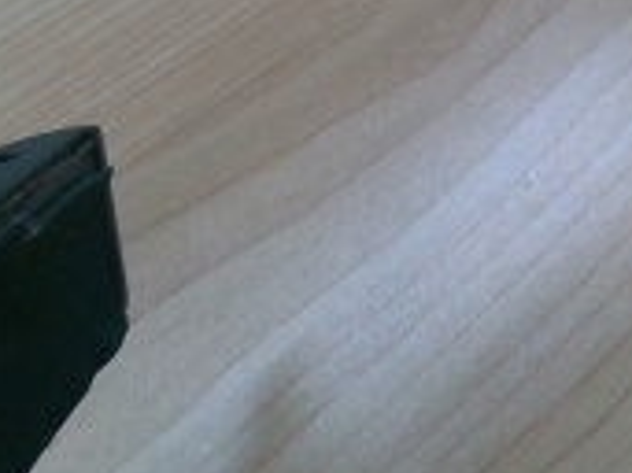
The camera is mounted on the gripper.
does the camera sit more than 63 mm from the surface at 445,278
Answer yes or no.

Yes

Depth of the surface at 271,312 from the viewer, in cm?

About 13.8 cm

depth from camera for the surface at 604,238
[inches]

About 5.1 in

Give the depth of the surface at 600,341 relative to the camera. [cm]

About 12.5 cm

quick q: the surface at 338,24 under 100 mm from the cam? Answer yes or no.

No

